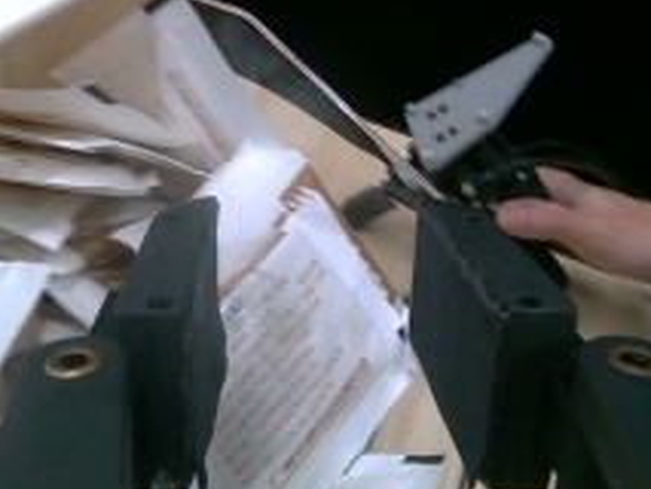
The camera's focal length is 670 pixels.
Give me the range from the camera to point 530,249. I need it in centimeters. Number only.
42.7
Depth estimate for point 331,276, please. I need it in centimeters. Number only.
15.0
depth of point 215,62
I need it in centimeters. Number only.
16.2
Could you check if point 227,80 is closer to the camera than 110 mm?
no
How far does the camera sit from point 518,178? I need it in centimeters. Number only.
37.6
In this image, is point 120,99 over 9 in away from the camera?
no
